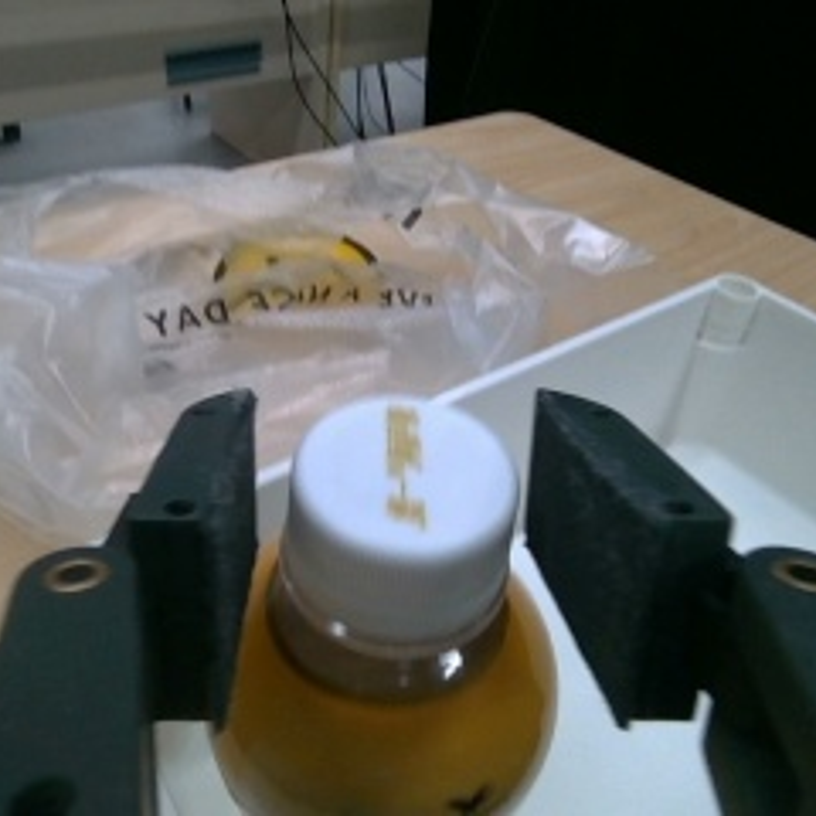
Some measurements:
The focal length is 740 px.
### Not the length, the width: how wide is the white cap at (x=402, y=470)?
About 23 millimetres

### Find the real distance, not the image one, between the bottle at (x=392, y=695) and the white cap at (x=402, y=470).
About 25 millimetres

